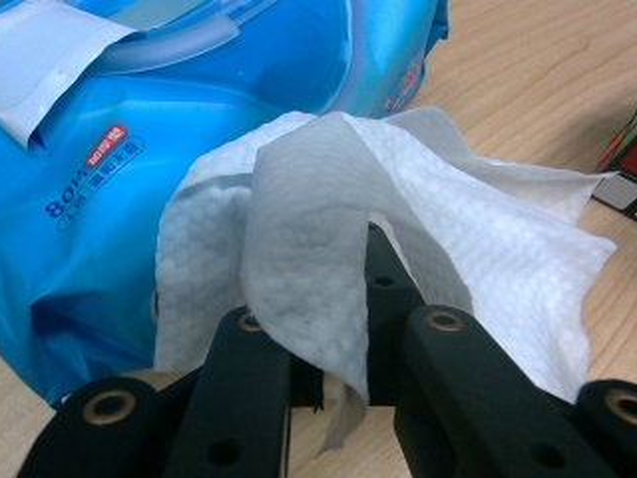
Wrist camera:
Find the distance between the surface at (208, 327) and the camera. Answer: ~9.3 centimeters
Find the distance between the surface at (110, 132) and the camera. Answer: ~9.9 centimeters
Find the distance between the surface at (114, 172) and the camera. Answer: ~9.4 centimeters
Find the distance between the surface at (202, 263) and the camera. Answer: ~8.8 centimeters
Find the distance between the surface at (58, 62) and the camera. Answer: ~10.4 centimeters
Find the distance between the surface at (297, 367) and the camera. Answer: ~7.2 centimeters
